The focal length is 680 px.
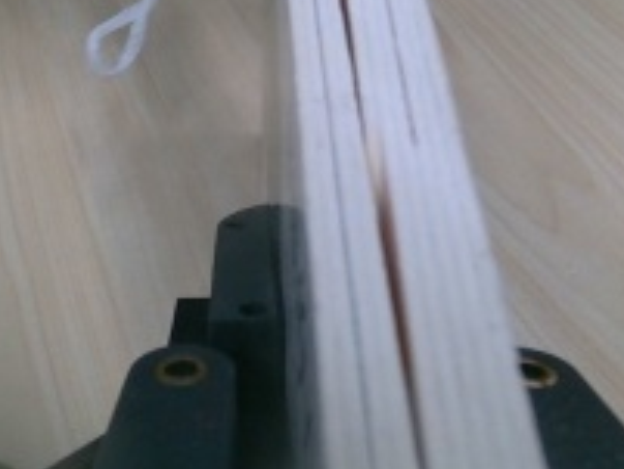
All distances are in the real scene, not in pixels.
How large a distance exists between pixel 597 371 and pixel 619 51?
0.463ft

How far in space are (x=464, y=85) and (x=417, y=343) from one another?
0.685ft

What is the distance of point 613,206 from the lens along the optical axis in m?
0.217

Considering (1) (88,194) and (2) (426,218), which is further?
(1) (88,194)

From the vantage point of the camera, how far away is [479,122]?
0.240m

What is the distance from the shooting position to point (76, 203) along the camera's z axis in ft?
0.701

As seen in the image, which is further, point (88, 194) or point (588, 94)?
point (588, 94)

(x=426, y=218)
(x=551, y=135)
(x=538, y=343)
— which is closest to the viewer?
(x=426, y=218)

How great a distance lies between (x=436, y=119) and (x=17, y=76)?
0.227m

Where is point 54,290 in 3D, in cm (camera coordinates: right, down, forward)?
(-7.6, 1.6, 19.3)

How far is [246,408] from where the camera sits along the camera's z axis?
3.04 inches

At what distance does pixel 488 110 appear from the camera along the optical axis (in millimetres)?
244

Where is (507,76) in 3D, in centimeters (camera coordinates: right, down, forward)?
(7.2, -5.9, 25.6)

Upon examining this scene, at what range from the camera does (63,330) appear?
18.4cm

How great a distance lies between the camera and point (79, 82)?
251mm

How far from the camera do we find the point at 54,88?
24.9 cm

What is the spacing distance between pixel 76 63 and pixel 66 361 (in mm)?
133

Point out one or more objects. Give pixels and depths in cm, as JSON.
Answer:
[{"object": "board", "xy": [374, 163], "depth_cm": 7.0}]
